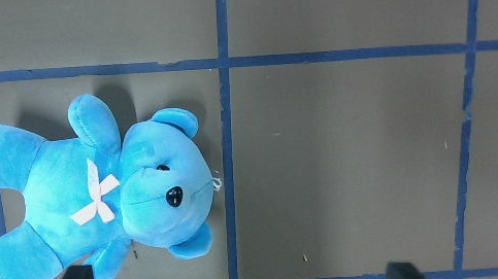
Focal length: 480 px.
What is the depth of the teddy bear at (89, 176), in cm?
43.5
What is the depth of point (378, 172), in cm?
47.7
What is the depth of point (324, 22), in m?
0.46
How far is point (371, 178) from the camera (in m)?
0.48
